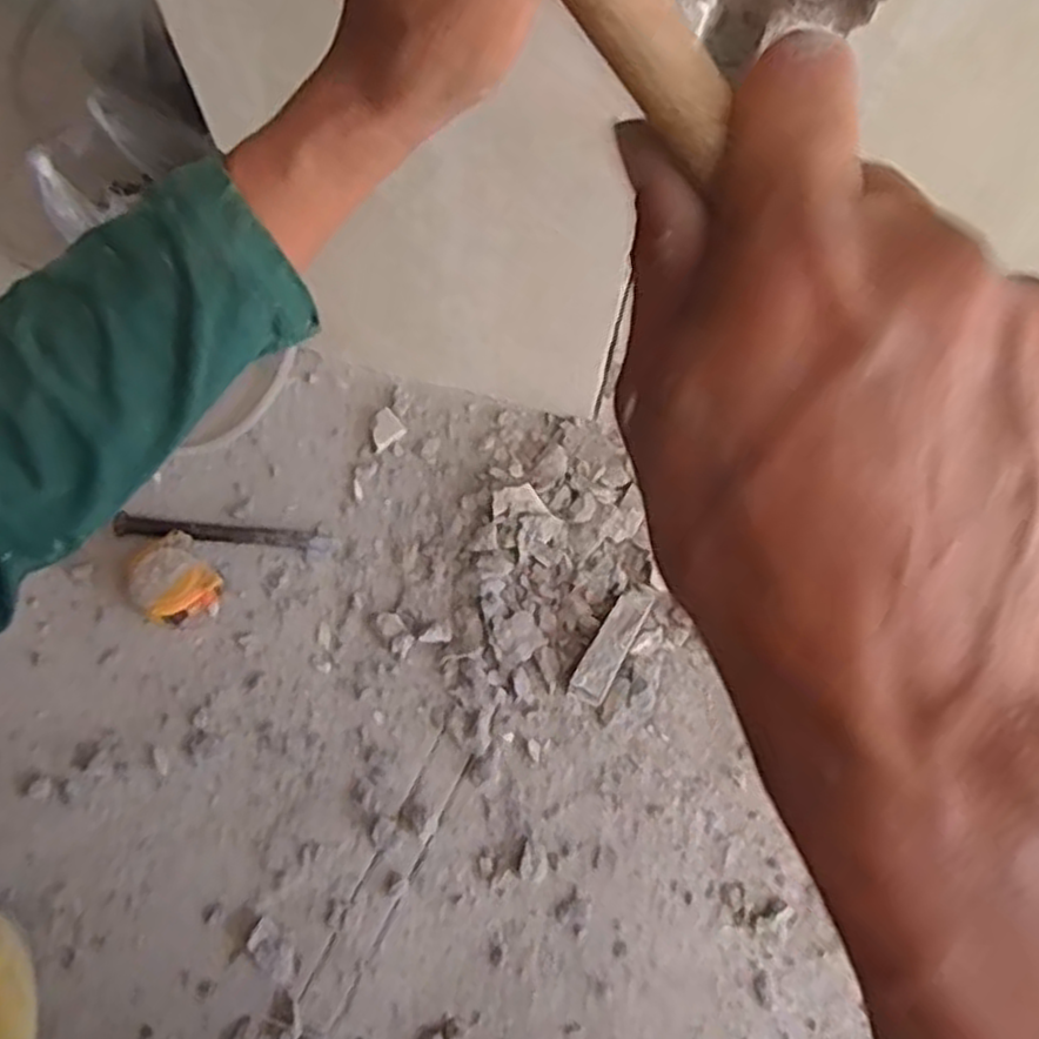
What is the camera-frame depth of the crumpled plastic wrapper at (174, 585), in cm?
66.6
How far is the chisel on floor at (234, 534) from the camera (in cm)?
69.3
